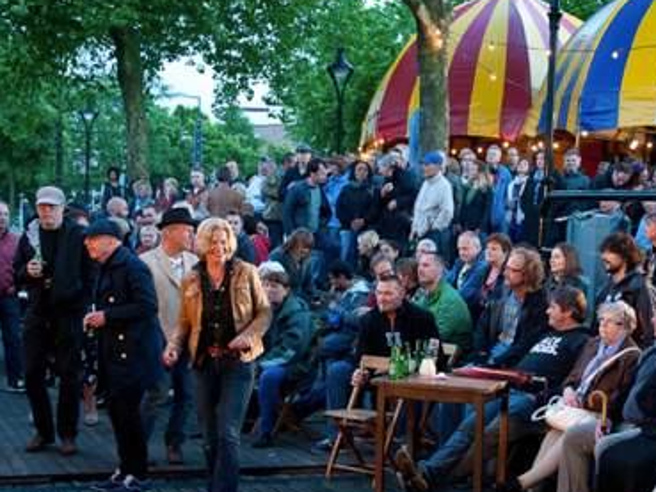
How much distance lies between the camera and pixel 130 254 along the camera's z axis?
24.7ft

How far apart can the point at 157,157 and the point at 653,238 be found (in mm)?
60964

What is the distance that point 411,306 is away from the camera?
805cm

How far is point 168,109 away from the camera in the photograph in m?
76.2

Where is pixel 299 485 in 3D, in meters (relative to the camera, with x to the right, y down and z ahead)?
(-0.21, 1.75, 7.64)

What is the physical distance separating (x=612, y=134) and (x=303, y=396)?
15482 mm

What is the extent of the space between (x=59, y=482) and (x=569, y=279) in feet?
13.6

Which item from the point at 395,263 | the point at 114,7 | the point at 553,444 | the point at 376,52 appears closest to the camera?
the point at 553,444

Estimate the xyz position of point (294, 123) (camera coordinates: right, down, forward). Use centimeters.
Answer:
(-139, -509, 4341)

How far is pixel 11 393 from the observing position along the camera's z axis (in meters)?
11.2

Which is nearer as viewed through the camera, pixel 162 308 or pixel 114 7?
pixel 162 308

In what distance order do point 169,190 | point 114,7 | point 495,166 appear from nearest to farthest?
point 495,166 → point 169,190 → point 114,7

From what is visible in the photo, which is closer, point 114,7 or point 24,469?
point 24,469

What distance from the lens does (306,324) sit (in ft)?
30.7

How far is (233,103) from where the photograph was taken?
31.1 meters

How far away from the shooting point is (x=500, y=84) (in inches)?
1076

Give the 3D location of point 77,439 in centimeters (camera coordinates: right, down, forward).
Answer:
(-212, 164, 896)

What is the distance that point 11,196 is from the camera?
169 ft

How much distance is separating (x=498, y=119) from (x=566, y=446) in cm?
2085

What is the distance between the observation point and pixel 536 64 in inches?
1080

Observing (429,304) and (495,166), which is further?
(495,166)

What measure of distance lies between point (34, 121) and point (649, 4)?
53.9 ft

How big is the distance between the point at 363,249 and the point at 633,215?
3234 millimetres
